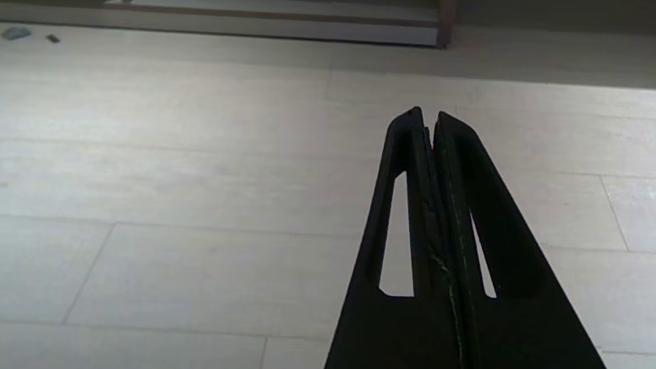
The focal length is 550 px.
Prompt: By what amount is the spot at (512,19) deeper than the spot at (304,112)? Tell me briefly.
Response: 288mm more distance.

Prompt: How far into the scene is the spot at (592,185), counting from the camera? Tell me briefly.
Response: Depth: 1023mm.

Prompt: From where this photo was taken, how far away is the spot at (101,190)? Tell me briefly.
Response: Approximately 1034mm.

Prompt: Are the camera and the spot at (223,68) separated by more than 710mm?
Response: Yes.

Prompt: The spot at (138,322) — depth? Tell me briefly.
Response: Maybe 845mm.

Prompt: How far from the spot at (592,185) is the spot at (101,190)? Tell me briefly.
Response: Looks like 921mm.

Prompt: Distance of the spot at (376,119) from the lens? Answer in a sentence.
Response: The spot at (376,119) sits about 1159mm away.

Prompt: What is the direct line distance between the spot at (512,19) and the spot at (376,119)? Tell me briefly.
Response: Looks like 623mm.

